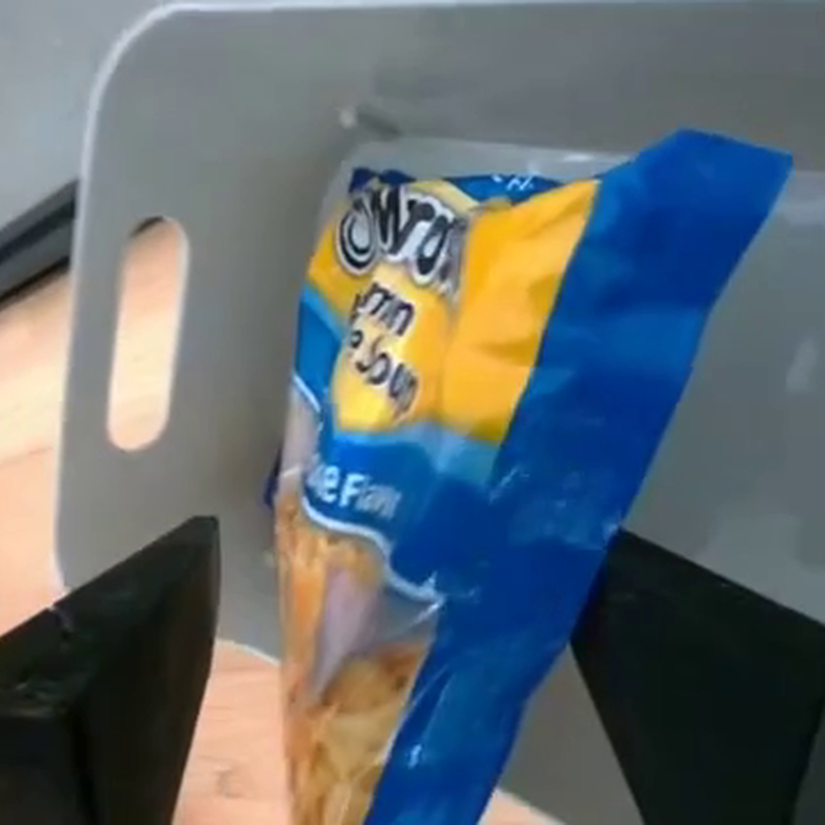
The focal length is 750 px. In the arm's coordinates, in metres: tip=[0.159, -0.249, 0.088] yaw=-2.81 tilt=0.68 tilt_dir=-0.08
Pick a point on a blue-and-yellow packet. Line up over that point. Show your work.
Blue-and-yellow packet: at (470, 461)
Going straight down, the gripper lands at: (383, 542)
Gap right in the picture ≈ 0.023 m
Gap up in the picture ≈ 0.017 m
Picture right, in the arm's axes = (cos(yaw), sin(yaw)) = (cos(-2.81), sin(-2.81)) = (-0.946, -0.326)
Picture up, in the arm's axes = (-sin(yaw), cos(yaw)) = (0.326, -0.946)
Move = gap right × picture right + gap up × picture up = 0.023 × (-0.946, -0.326) + 0.017 × (0.326, -0.946) = (-0.016, -0.024) m
New position = tip + move = (0.159, -0.249) + (-0.016, -0.024) = (0.143, -0.273) m
Distance to move = √((-0.016)² + (-0.024)²) = 0.029 m
Lined up before the move (within 0.02 m)? 0.029 ≥ 0.02, so no
